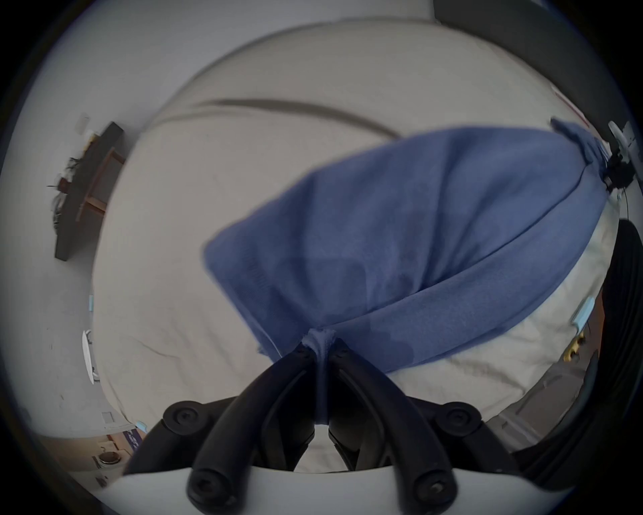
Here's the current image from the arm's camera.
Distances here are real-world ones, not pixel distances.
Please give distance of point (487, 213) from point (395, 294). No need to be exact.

0.11 m.

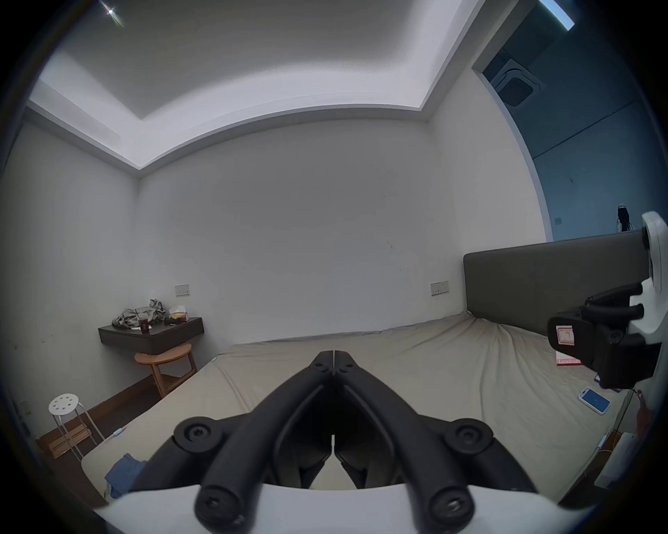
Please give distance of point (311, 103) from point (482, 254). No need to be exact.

1.94 m.

